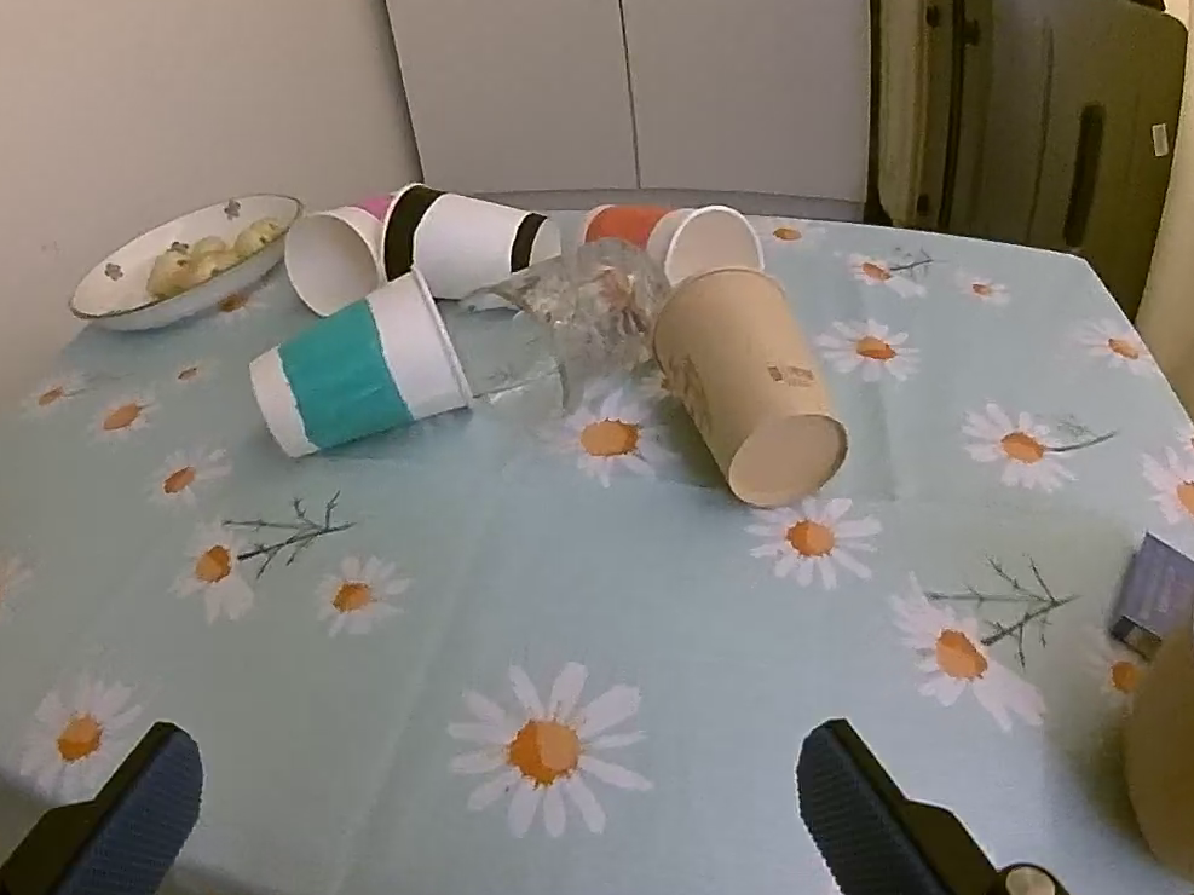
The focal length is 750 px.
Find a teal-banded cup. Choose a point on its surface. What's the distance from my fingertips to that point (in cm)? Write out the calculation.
Where the fingertips would meet: pixel (501, 734), depth ~ 12.9 cm
Teal-banded cup: pixel (379, 365), depth ~ 32.1 cm
Forward = object depth - fingertip depth = 32.1 - 12.9 = 19.2 cm
Right of the fingertips ~ -5.2 cm
Down from the fingertips ~ -10.9 cm
Total distance = sqrt(forward**2 + right**2 + down**2) = sqrt(19.2**2 + (-5.2)**2 + (-10.9)**2) = 22.7 cm
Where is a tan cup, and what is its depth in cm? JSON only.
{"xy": [734, 354], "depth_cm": 27.3}
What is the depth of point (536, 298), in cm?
30.4
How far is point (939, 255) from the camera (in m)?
0.42
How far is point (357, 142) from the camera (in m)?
1.40
